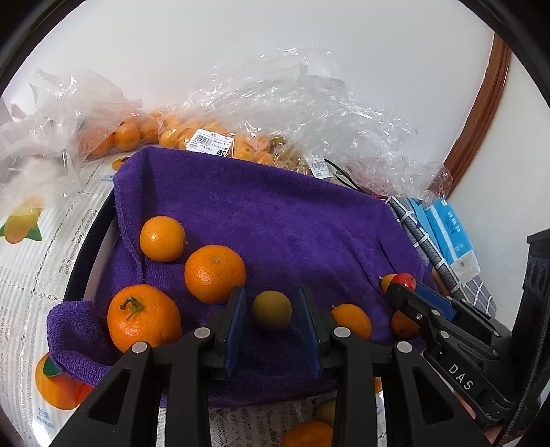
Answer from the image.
Question: how far is the purple towel at [275, 213] from the object at [271, 310] in real life
Answer in meters. Return JSON.
Answer: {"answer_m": 0.122}

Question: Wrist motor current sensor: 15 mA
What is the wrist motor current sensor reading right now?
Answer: The wrist motor current sensor reads 15 mA.

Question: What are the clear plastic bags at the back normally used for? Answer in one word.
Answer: Packaging

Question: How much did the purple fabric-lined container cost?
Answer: I can't tell its price from the photo.

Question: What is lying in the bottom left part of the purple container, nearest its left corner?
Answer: It is a round orange fruit that looks like a mandarin or small orange.

Question: 0.04 m wide hole, the object at [271, 310] pass or not
Return JSON.
Answer: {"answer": true}

